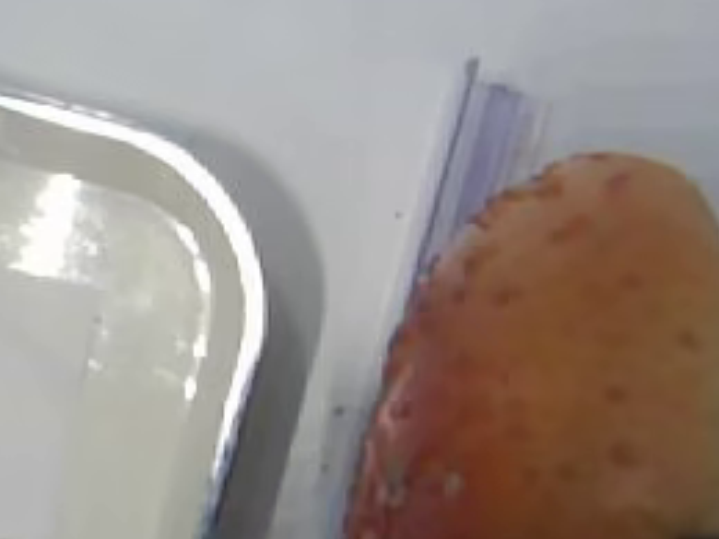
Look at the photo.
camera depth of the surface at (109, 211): 22.0 cm
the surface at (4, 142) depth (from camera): 21.9 cm
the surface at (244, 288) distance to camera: 21.6 cm
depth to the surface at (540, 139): 21.9 cm
